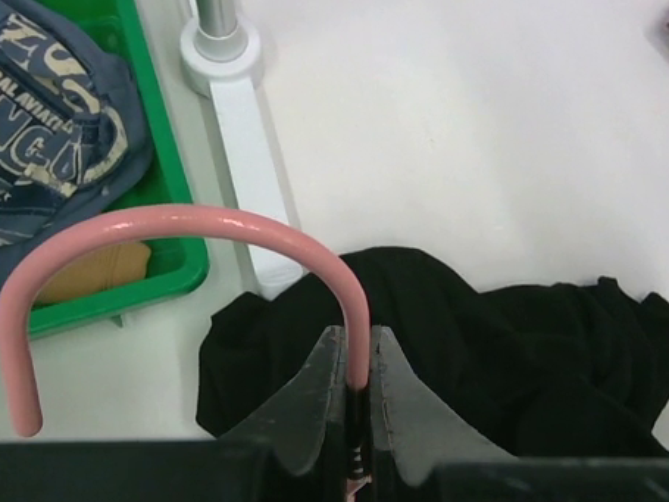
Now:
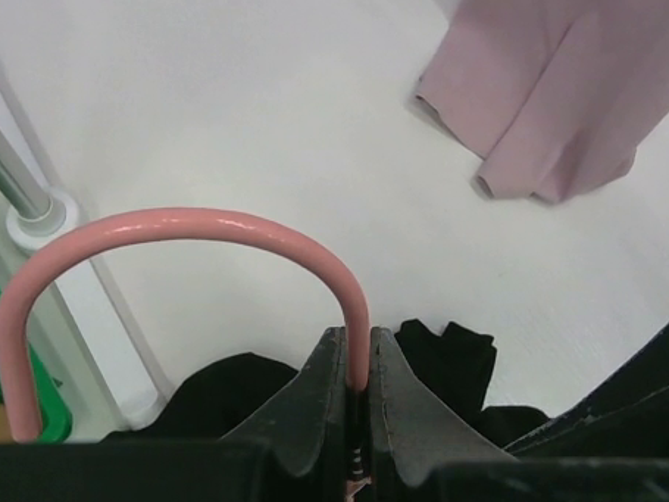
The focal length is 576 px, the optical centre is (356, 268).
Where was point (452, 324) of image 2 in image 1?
[654, 295]
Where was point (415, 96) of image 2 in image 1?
[665, 24]
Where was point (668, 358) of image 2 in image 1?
moved
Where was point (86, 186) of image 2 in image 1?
[269, 27]
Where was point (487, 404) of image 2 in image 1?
out of view
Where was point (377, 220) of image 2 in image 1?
[586, 153]
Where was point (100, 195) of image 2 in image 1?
[282, 40]
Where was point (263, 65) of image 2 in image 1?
out of view
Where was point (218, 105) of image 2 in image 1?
out of view
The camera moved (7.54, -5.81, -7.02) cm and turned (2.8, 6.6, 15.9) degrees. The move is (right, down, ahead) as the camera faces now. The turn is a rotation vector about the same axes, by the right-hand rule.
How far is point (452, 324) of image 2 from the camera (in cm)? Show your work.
Same point in image 1: (654, 295)
Lens distortion: small
Corrected for the turn = (654, 295) rotated by (-2.8, -6.6, -15.9) degrees = (575, 251)
Parallax in x = 575 - 452 = 123 px
Pixels from centre = 575 - 356 = 219 px
Depth = (focal length * move right - pixels from centre * move ahead) / parallax = (576 * 7.54 - 219 * (-7.02)) / 123 = (4343.04 - (-1537.38)) / 123 = 5880.42 / 123 = 47.8 cm
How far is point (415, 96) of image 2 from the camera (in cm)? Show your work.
Same point in image 1: (665, 24)
Lens distortion: small
Corrected for the turn = (665, 24) rotated by (-2.8, -6.6, -15.9) degrees = (511, 5)
Parallax in x = 511 - 415 = 96 px
Pixels from centre = 511 - 356 = 155 px
Depth = (focal length * move right - pixels from centre * move ahead) / parallax = (576 * 7.54 - 155 * (-7.02)) / 96 = (4343.04 - (-1088.1)) / 96 = 5431.14 / 96 = 56.6 cm
